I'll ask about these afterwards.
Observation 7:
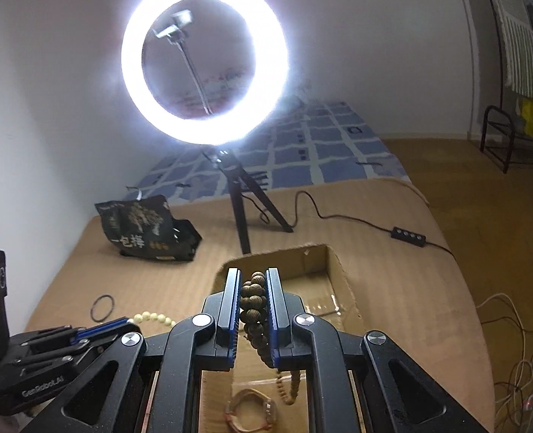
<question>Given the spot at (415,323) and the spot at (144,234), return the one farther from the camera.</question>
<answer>spot at (144,234)</answer>
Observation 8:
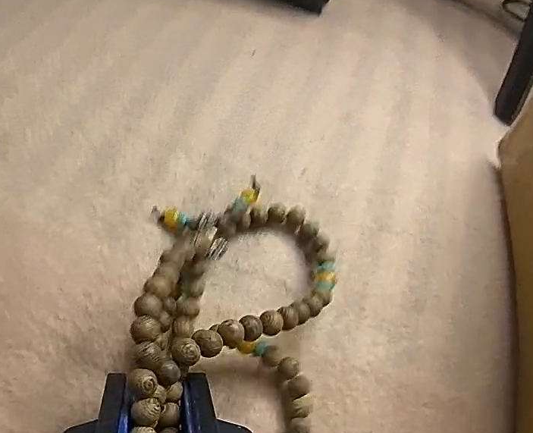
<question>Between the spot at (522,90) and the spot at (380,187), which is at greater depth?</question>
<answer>spot at (522,90)</answer>
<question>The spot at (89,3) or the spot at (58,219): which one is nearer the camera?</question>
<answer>spot at (58,219)</answer>
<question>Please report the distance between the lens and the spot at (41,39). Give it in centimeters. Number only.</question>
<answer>21.0</answer>
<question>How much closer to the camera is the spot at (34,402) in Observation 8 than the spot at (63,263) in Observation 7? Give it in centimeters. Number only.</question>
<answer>38.8</answer>
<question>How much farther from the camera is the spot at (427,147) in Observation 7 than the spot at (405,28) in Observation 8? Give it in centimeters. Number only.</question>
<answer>104.2</answer>
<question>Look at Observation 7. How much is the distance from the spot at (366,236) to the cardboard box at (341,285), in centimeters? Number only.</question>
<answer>15.3</answer>
